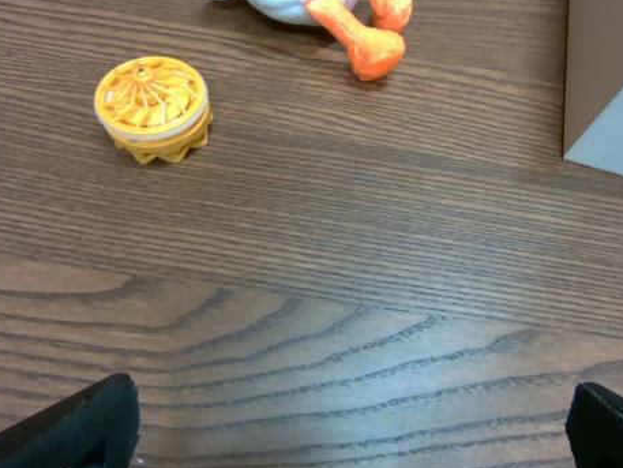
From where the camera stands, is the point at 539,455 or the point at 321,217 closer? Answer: The point at 539,455
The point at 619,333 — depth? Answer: About 19.3 centimetres
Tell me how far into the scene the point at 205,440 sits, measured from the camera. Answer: About 17.2 centimetres
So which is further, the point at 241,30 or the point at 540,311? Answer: The point at 241,30
